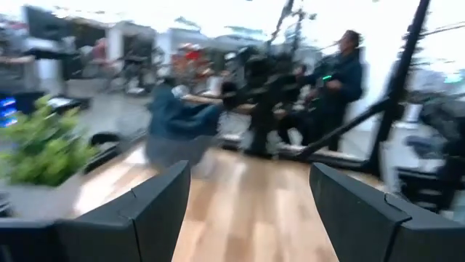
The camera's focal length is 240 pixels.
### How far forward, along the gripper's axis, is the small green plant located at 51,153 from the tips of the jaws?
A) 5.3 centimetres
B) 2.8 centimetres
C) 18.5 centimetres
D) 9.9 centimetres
C) 18.5 centimetres

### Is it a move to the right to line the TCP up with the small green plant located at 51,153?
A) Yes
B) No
B) No

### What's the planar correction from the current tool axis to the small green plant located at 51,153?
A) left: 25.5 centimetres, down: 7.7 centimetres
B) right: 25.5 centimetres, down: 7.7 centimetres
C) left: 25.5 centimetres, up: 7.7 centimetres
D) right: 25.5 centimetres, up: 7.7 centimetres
A) left: 25.5 centimetres, down: 7.7 centimetres

